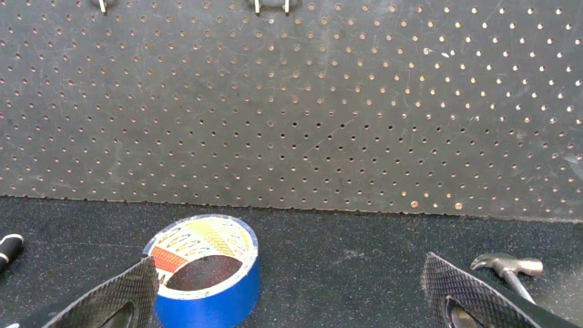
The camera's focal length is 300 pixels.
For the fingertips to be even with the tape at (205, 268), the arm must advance 13 centimetres.
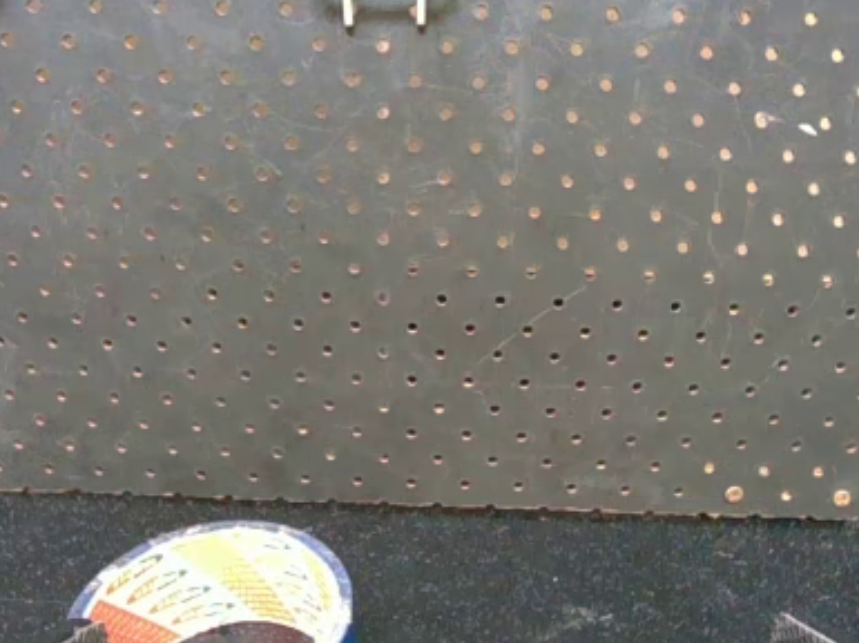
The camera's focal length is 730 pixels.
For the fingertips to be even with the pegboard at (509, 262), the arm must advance 24 centimetres.
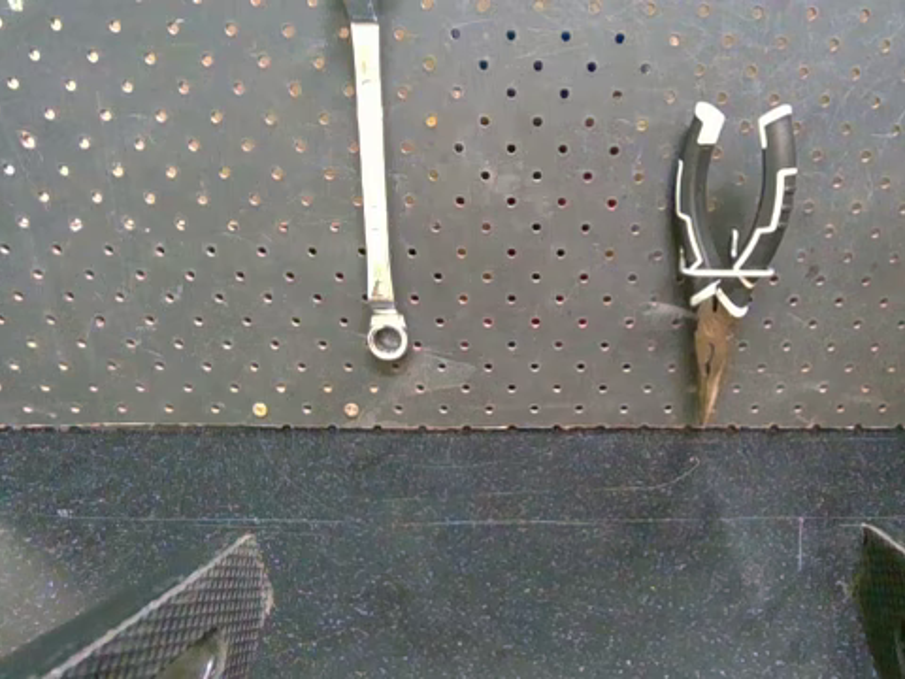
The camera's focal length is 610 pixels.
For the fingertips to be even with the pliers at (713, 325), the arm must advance 23 centimetres.
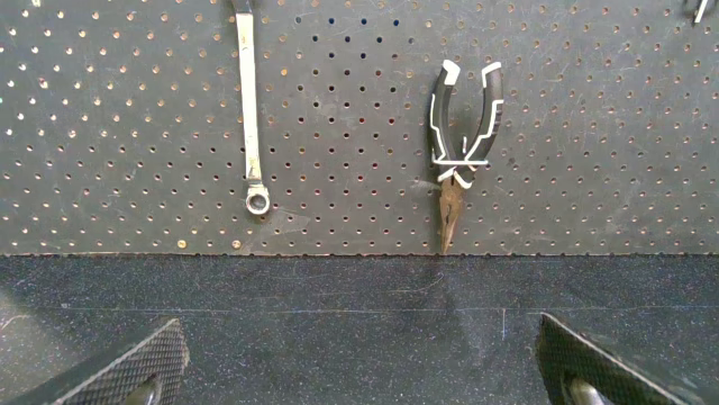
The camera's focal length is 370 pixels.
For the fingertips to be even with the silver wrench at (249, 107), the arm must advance 23 centimetres.
